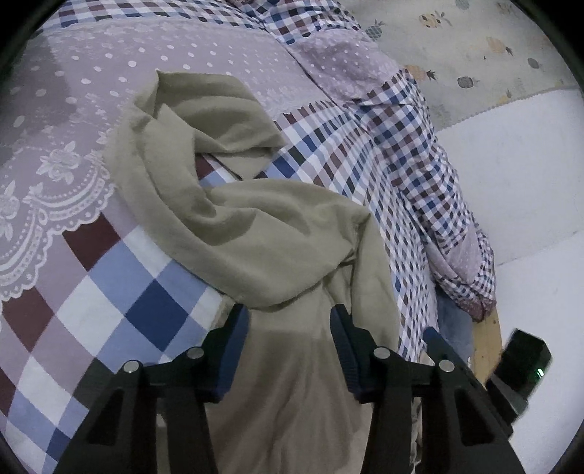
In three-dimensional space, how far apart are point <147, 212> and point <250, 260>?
Around 6.5 centimeters, point to point.
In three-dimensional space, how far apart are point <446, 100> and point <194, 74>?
Around 117.1 centimeters, point to point.
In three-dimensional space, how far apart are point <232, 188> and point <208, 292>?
Around 6.9 centimeters, point to point.
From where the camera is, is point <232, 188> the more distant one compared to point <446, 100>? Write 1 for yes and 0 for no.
0
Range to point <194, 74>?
The depth is 10.9 centimeters.
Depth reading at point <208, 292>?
Its depth is about 11.3 centimeters.
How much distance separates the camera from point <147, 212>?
The depth is 8.9 centimeters.
